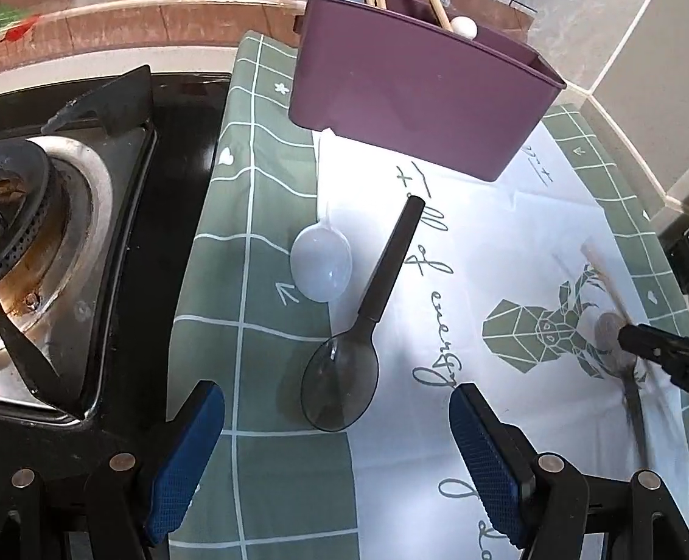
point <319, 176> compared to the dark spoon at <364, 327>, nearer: the dark spoon at <364, 327>
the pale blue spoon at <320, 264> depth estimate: 0.200 metres
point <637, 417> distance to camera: 0.200 metres
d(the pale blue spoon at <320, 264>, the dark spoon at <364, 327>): 0.041 metres
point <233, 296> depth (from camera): 0.164 metres
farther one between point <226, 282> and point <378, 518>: point <226, 282>
